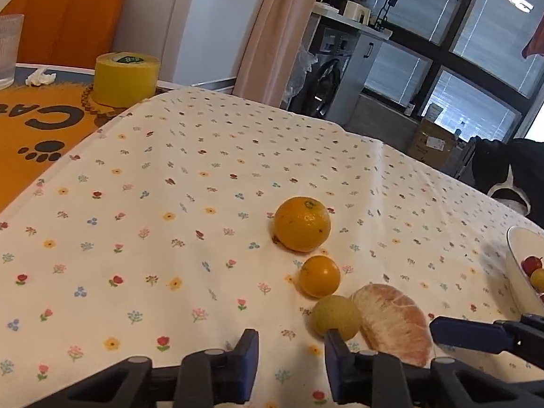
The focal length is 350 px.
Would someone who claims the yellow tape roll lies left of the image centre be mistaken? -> No.
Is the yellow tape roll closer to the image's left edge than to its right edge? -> Yes.
